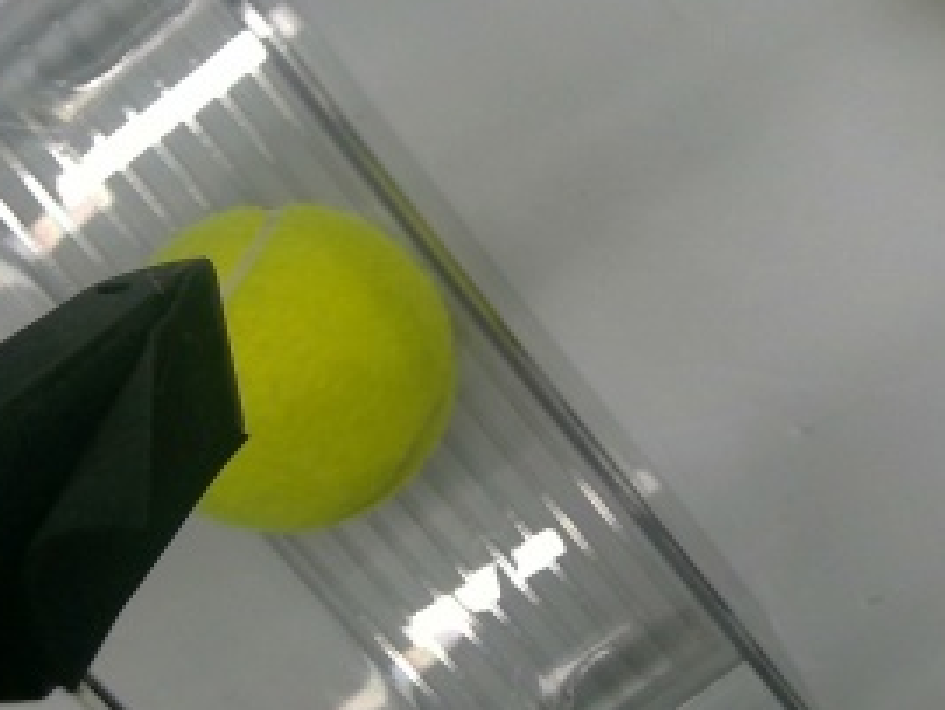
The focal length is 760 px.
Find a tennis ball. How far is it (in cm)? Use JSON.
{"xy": [337, 316], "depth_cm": 13.3}
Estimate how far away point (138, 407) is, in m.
0.070
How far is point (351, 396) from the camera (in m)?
0.134
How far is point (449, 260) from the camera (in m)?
0.194
